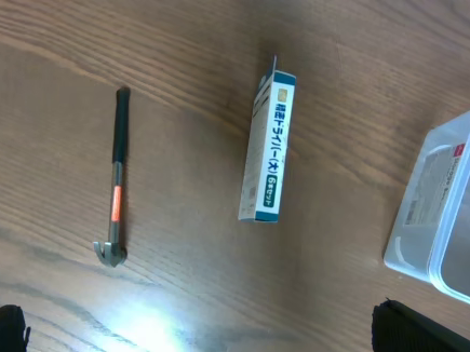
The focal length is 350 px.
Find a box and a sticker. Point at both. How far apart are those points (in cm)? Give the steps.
Box: pixel (266, 157), depth ~ 30.4 cm
Sticker: pixel (437, 178), depth ~ 33.1 cm
Difference in the image plane ~ 16.9 cm
Depth difference = 33.1 - 30.4 = 2.7 cm
Straight-line distance = sqrt(difference in the image plane**2 + depth difference**2) = sqrt(16.9**2 + 2.7**2) = 17.1 cm
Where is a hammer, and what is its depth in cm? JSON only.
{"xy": [112, 254], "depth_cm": 31.9}
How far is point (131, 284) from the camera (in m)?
0.37
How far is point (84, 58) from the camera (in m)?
0.39
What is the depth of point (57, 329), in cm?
35.9
